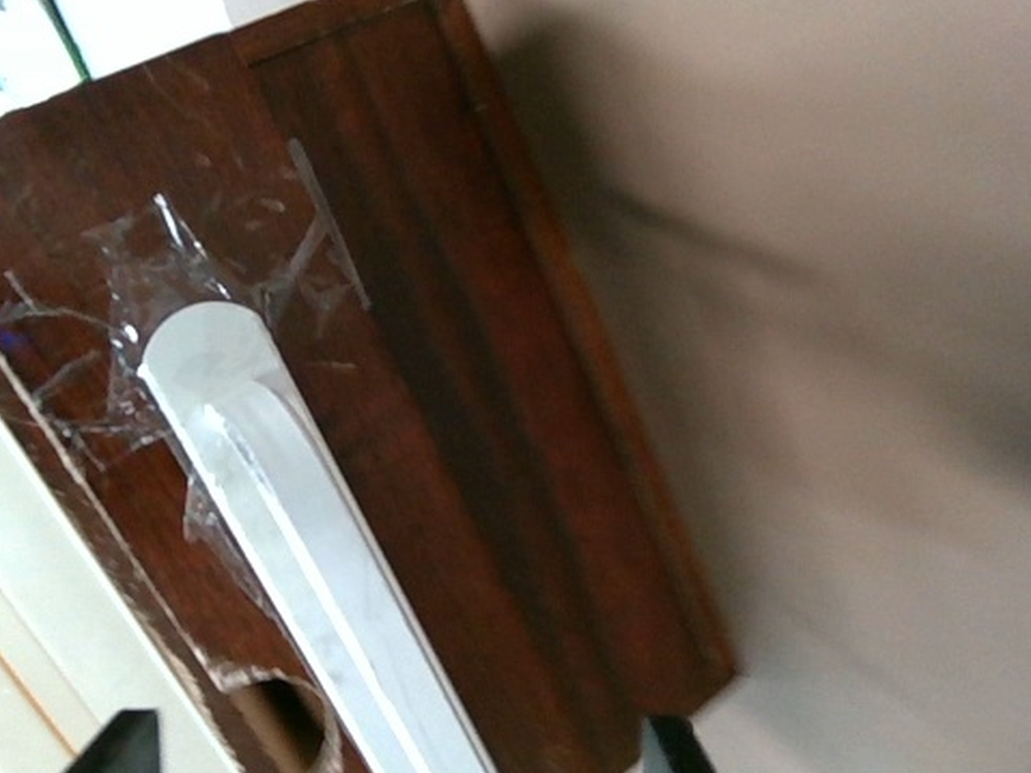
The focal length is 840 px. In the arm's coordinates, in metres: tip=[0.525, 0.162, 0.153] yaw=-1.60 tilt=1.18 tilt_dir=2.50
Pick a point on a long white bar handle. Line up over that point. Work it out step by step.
Long white bar handle: pixel (216, 373)
Going straight down, the gripper lands at: (926, 293)
Error right in the image ≈ -0.113 m
Error up in the image ≈ -0.035 m
Image right, in the arm's axes = (cos(yaw), sin(yaw)) = (cos(-1.60), sin(-1.60)) = (-0.029, -1.000)
Image up, in the arm's axes = (-sin(yaw), cos(yaw)) = (1.000, -0.029)
Move = error right * image right + error up * image up = -0.113 * (-0.029, -1.000) + (-0.035) * (1.000, -0.029) = (-0.032, 0.114) m
New position = tip + move = (0.525, 0.162) + (-0.032, 0.114) = (0.493, 0.276) m
Distance to move = sqrt((-0.032)^2 + 0.114^2) = 0.118 m
Lined up before moving (within 0.02 m)? 0.118 >= 0.02, so no
